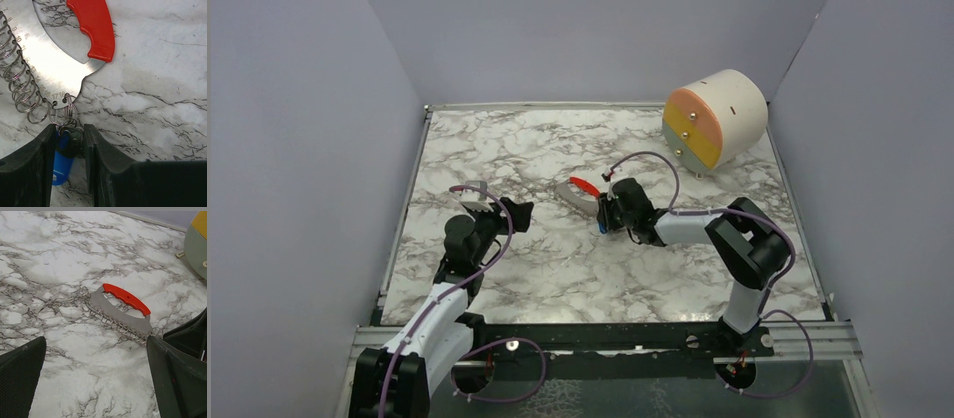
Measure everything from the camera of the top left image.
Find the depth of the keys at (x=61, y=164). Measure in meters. 0.143 meters
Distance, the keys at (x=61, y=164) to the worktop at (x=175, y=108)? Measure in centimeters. 9.8 centimeters
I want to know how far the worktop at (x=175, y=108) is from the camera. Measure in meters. 0.150 meters
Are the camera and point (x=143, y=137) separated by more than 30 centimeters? nope
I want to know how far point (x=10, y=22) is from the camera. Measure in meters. 0.157 meters
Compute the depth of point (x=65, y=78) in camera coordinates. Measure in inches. 6.0 inches
